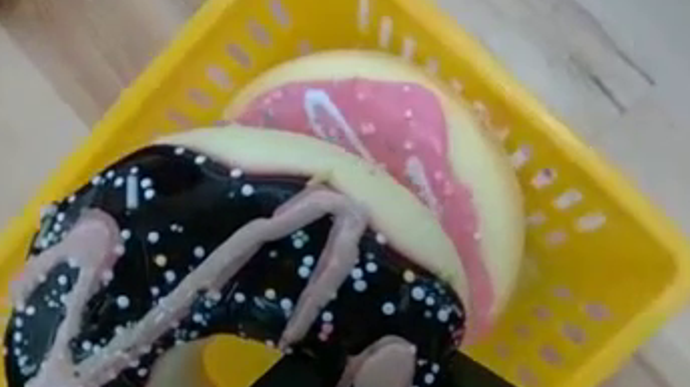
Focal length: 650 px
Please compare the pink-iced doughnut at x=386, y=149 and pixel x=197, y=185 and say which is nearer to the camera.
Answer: pixel x=197, y=185
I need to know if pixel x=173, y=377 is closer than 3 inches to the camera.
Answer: no
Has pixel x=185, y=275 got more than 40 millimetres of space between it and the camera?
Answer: yes
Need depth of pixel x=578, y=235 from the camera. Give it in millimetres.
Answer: 146
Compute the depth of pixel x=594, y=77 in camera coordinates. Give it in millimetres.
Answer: 190
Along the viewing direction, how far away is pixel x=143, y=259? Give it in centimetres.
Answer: 9.3
